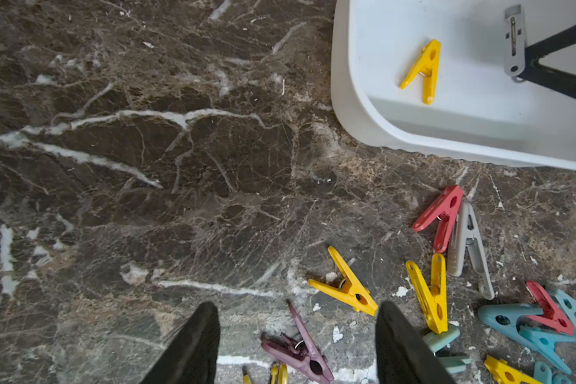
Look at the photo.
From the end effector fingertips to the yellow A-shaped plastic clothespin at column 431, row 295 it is 177mm.
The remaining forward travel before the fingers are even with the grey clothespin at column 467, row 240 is 129mm.
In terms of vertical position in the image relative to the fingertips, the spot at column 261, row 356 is further down.
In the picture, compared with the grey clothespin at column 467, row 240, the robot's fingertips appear lower.
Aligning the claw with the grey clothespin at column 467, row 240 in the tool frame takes 150mm to the right and 84mm down.
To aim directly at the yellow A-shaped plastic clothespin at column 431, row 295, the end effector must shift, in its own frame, down.
